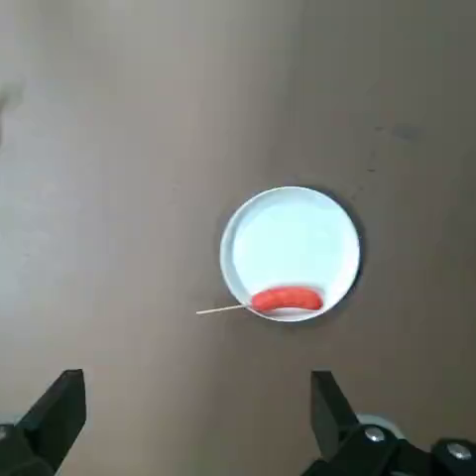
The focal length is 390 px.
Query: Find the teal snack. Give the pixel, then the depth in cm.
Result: I can't answer that: there isn't a teal snack in the photo.
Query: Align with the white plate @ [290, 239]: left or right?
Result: Right.
